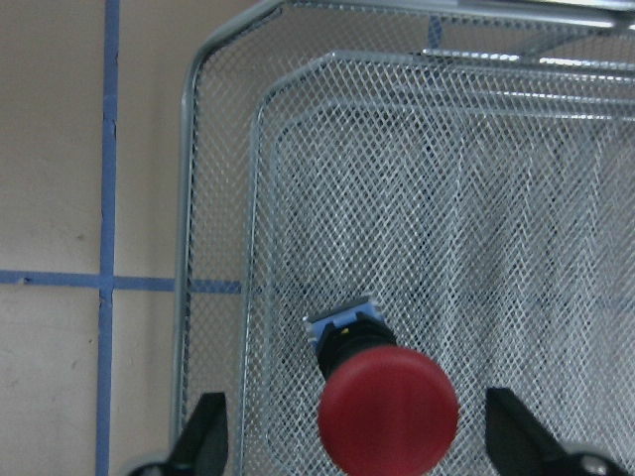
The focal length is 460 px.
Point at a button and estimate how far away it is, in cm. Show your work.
Location: (390, 408)
Opposite edges: (321, 395), (450, 380)
Size in the image = sqrt((450 - 321)^2 + (395 - 380)^2) = 130 px
Actual size: about 3.5 cm
Depth = focal length * actual size / size in the image = 460 * 3.5 / 130 = 12.4 cm
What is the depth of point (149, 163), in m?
0.337
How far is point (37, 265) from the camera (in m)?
0.337
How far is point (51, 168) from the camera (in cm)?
33.3
